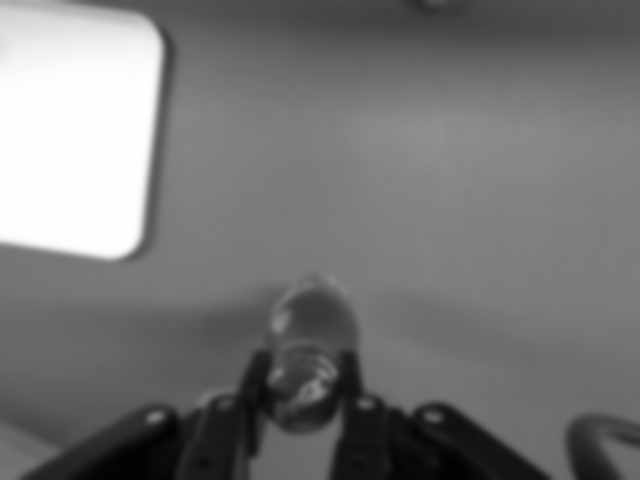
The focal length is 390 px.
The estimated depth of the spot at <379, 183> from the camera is 16.9 inches.
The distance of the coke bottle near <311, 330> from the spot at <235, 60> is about 14.5 inches.
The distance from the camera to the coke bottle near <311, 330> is 6.3 inches.
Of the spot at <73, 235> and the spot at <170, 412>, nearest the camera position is the spot at <170, 412>.
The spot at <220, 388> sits 17.5 inches from the camera.
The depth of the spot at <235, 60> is 16.7 inches.
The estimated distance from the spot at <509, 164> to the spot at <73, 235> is 19.6 inches.
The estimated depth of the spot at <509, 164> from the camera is 16.8 inches.
